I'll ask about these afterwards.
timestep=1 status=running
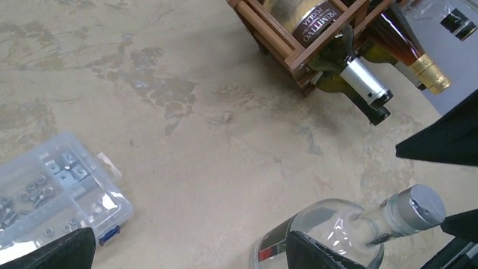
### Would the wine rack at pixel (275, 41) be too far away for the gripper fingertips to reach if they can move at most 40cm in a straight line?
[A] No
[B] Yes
A

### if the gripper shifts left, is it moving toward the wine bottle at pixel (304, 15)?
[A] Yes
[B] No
B

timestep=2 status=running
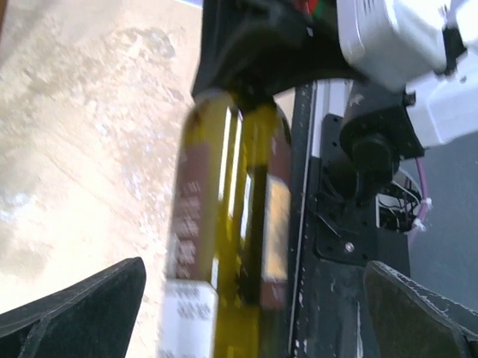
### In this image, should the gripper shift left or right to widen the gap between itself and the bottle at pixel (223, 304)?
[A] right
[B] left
A

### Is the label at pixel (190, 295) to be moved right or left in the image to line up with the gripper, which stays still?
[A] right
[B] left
A

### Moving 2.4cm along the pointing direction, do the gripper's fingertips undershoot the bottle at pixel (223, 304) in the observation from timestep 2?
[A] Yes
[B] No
B

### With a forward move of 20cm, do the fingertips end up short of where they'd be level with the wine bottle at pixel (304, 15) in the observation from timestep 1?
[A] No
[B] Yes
B

